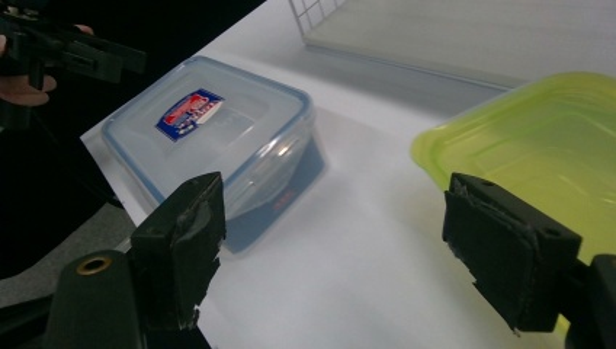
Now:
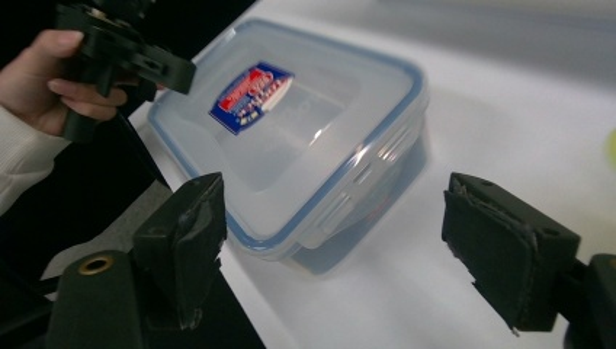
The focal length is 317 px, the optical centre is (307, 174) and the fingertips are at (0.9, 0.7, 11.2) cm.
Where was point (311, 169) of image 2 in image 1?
[229, 165]
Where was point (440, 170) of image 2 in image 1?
[336, 174]
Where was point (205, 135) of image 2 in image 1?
[150, 143]
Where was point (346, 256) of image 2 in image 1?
[258, 239]
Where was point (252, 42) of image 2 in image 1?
[195, 74]
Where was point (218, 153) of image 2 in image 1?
[160, 156]
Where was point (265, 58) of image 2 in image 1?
[204, 86]
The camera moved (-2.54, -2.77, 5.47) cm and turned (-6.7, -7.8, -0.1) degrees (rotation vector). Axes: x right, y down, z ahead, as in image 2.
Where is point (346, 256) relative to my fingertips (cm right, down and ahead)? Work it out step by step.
Match in image 1: (258, 239)
Lens distortion: small
Corrected for the turn = (258, 239) rotated by (6.7, 7.8, 0.1) degrees = (302, 200)
Shift in y = 200 - 256 = -56 px
Pixels from centre = 200 - 174 = 26 px
Depth = (focal length × move down - pixels from centre × move ahead) / shift = (317 × (-2.77) - 26 × 5.47) / (-56) = (-878.09 - 142.22) / (-56) = -1020.31 / (-56) = 18.2 cm
Right of the camera = (x - centre x) × depth / focal length = (346 - 307) × 18.2 / 317 = 2.2 cm
Down from the camera = (y - centre y) × depth / focal length = (256 - 174) × 18.2 / 317 = 4.7 cm
Offset = (right, down, depth) - fingertips = (2.2, 4.7, 18.2) - (0.9, 0.7, 11.2) = (1.3, 4.0, 7.0) cm
Between the fingers? no
